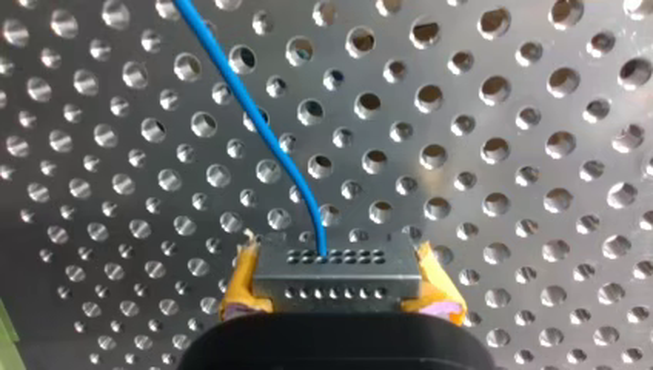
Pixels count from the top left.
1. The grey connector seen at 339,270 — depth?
approx. 11 cm
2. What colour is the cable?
Blue
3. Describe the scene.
A gripper with a dark body and yellow-orange fingertips is in front of a metal panel covered in round holes. Between the fingertips is a grey metal block with rows of small holes. A blue cable runs from the top of the view down to the block.
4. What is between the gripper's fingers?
A grey block with rows of small holes is between the gripper's fingers.
